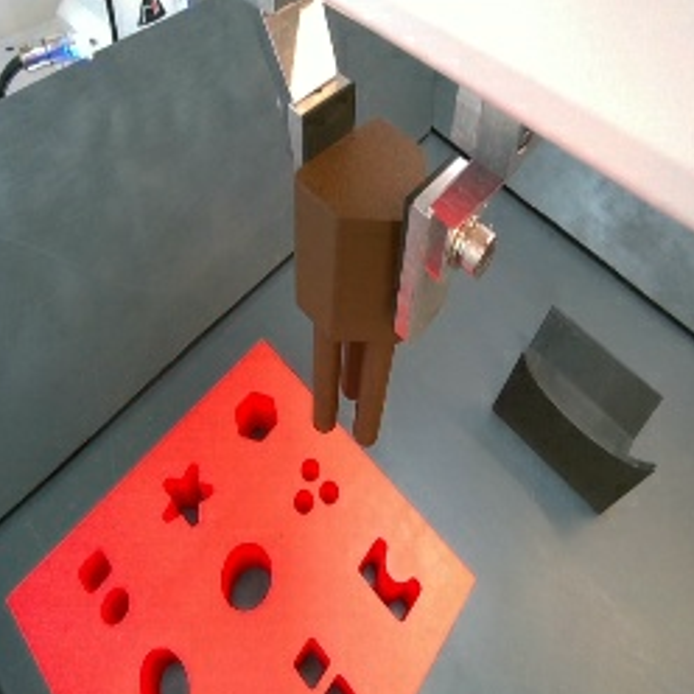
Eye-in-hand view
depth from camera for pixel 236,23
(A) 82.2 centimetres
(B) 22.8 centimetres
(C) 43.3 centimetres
(C)
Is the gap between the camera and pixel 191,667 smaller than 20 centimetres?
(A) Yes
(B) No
(B)
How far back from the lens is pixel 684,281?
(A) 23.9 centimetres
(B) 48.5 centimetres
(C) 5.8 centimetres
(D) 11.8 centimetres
(B)
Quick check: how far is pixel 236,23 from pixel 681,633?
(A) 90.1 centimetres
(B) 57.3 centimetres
(B)
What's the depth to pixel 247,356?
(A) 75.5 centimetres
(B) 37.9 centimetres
(B)
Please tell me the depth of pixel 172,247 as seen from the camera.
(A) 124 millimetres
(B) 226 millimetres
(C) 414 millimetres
(C)
